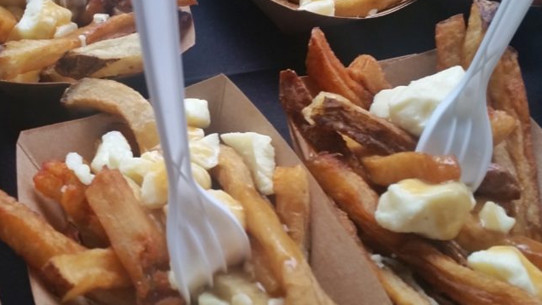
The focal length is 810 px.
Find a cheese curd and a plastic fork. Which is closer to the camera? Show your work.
Cheese curd: pixel (425, 208), depth ≈ 32.1 cm
Plastic fork: pixel (163, 78), depth ≈ 23.9 cm
Comparison: 23.9 < 32.1
Closer to the camera: plastic fork
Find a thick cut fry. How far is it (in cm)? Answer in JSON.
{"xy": [134, 244], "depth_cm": 30.7}
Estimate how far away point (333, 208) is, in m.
0.342
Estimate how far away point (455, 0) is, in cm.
48.3
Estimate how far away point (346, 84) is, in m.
0.389
